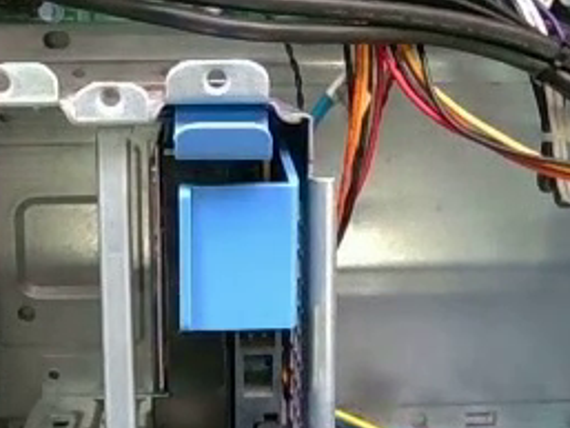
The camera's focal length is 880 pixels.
What's the distance to the point at (196, 373) from the camera position? Roughly is fine. Write numbers in words.
=> Sixteen centimetres
If I'm looking through this camera, how far away is the point at (189, 43)? Roughly is fine. Write numbers in words.
=> Twenty-nine centimetres
Distance of the point at (424, 298) from the lens? Roughly is fine. Write numbers in words.
=> Thirty-three centimetres
Looking at this photo, what's the depth of the point at (174, 342)? Roughly is fine. Write numbers in words.
=> Sixteen centimetres
